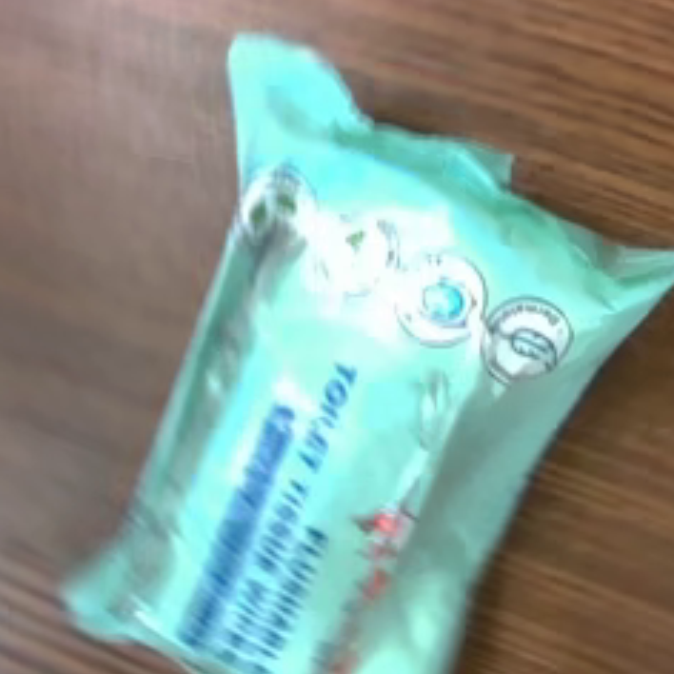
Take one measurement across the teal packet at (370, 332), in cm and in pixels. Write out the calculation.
True size ≈ 10.8 cm
Edges: (193, 673), (469, 144)
Size in the image = √((469 - 193)² + (673 - 144)²) = 597 px
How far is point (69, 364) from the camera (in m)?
0.200
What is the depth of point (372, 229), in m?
0.142
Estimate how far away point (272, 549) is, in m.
0.159
